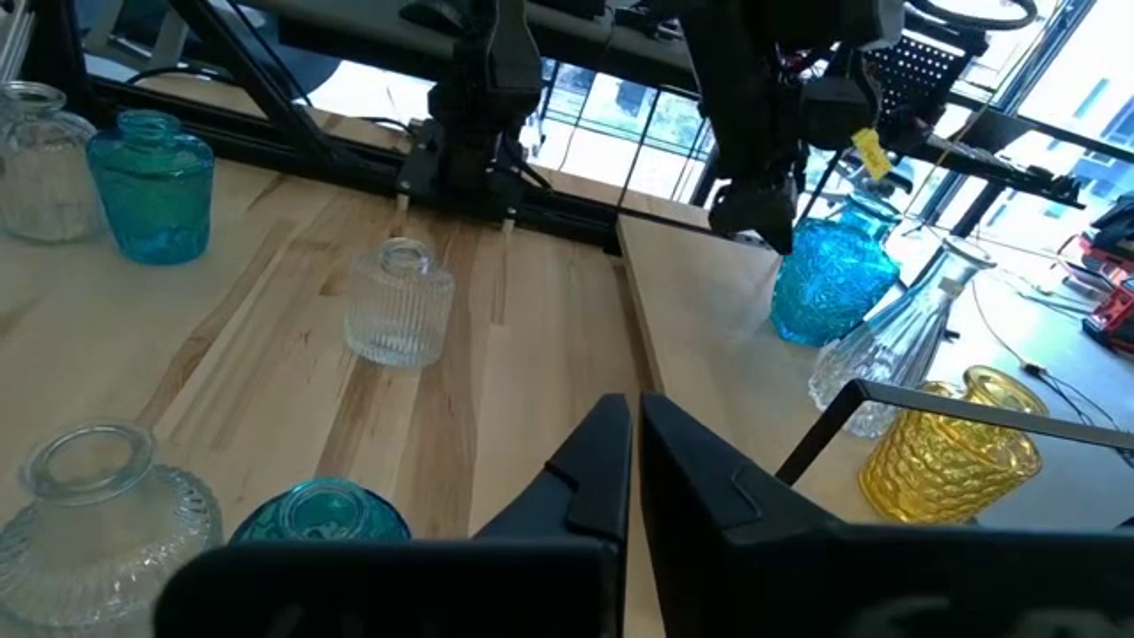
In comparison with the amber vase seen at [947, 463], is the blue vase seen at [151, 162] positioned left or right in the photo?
Left
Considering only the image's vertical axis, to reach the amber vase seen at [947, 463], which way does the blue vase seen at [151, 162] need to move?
Down
